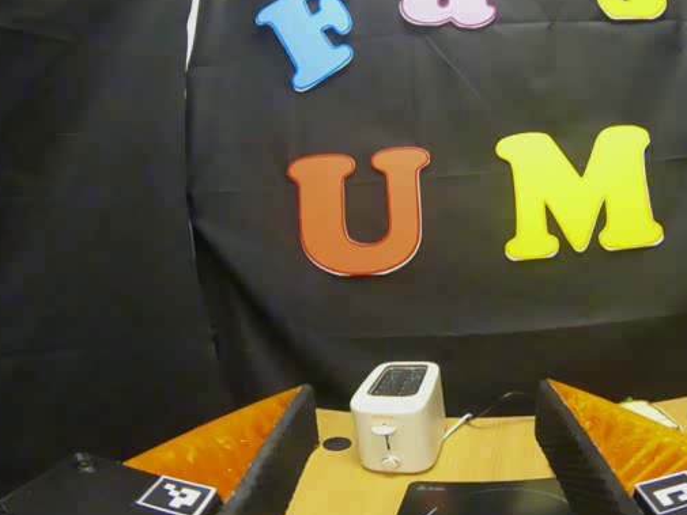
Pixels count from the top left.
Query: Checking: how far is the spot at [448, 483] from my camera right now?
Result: 20.6 inches
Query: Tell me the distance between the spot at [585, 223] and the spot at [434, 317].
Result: 14.6 inches
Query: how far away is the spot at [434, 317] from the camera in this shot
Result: 33.6 inches
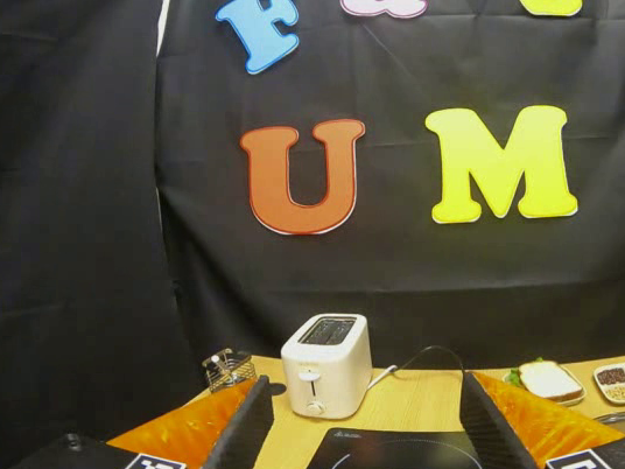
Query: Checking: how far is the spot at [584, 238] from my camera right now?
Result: 25.7 inches
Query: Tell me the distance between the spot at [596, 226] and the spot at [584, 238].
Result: 1.6 inches
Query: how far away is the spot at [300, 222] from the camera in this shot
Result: 33.6 inches
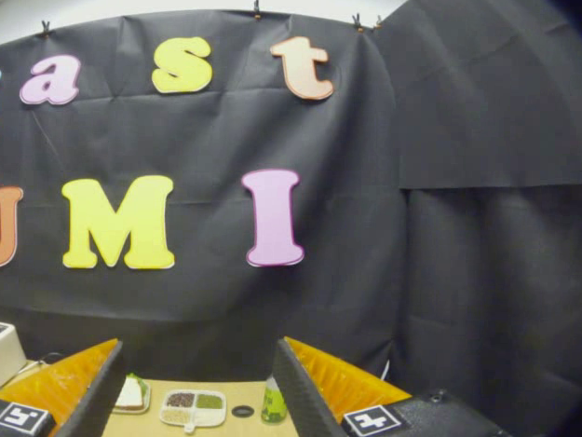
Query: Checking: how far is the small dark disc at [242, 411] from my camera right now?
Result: 23.7 inches
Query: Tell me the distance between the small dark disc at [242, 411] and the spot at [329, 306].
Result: 18.1 inches
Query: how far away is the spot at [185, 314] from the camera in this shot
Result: 32.4 inches
